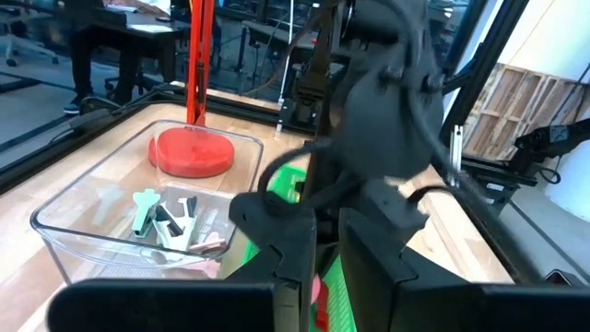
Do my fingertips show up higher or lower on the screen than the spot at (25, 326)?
higher
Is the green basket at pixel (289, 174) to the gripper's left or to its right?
left
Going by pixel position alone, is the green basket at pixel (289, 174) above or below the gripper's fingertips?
above
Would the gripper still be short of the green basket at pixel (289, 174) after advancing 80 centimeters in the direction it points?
no
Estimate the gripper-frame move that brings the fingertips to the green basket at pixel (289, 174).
2.4 centimeters left, 11.8 centimeters down and 35.4 centimeters forward
